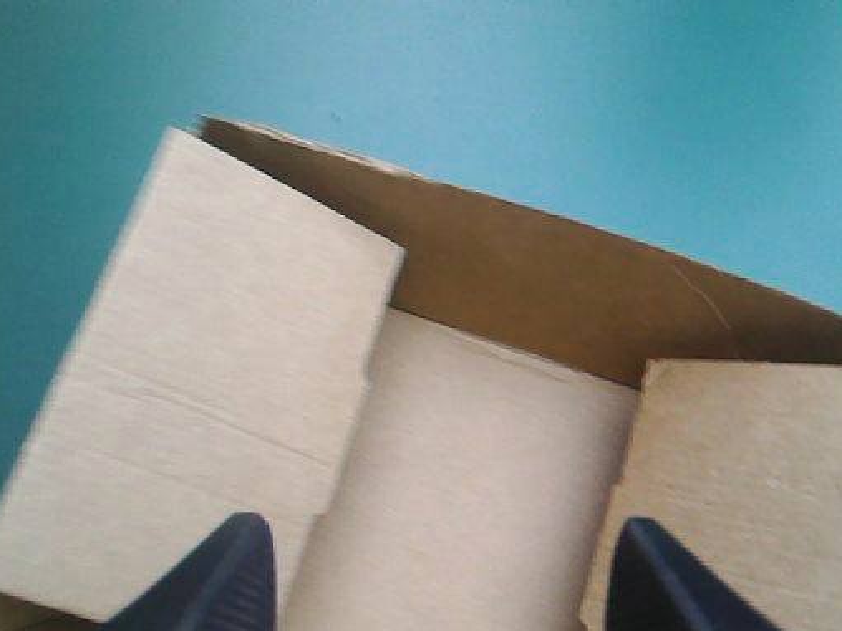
**What's the lateral misalignment of the box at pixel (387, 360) relative to the jaws? Measure in centimetres. Roughly is fine. Say it as you would aloud.**
Left: three centimetres

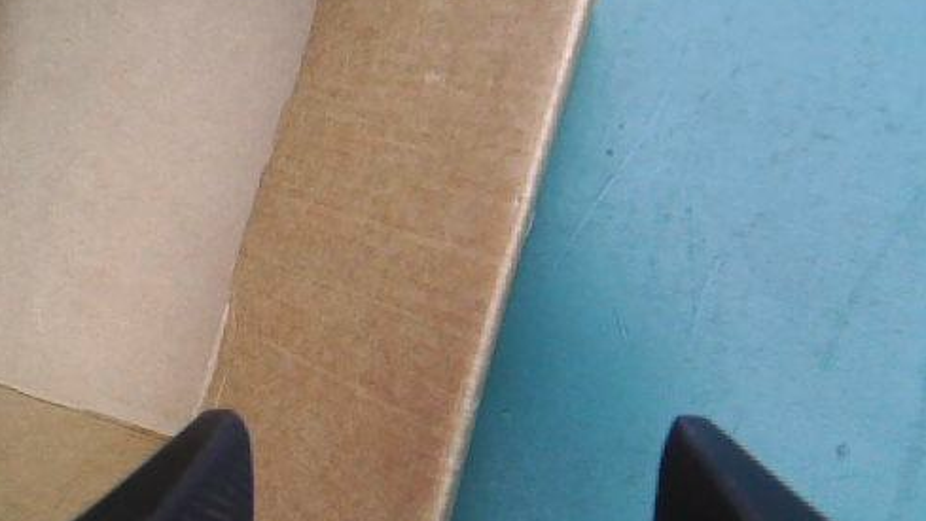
**What's the lateral misalignment of the box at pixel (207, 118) relative to the jaws? Measure in centimetres. Roughly is fine. Say it as you would aloud.**
Left: eight centimetres

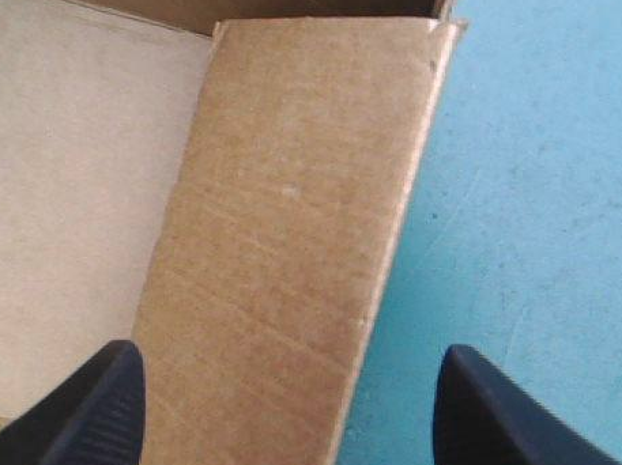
**What's the lateral misalignment of the box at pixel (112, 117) relative to the jaws? Measure in centimetres. Roughly is fine. Say it as you would aloud.**
Left: seven centimetres

